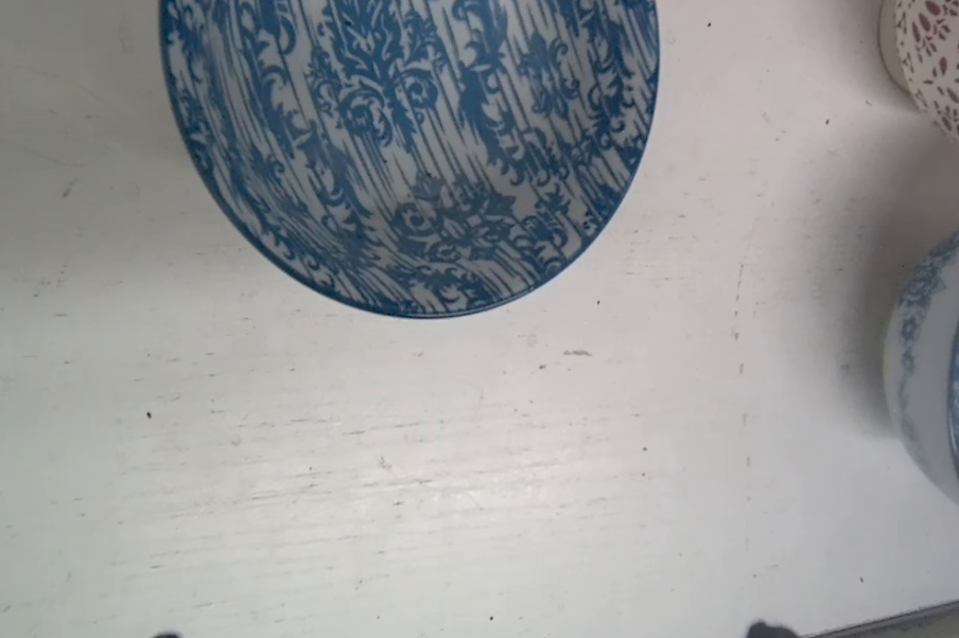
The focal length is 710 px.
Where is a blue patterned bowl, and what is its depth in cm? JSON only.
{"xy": [408, 19], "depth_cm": 20.7}
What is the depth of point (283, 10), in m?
0.189
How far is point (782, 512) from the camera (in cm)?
28.2
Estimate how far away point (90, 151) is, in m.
0.191
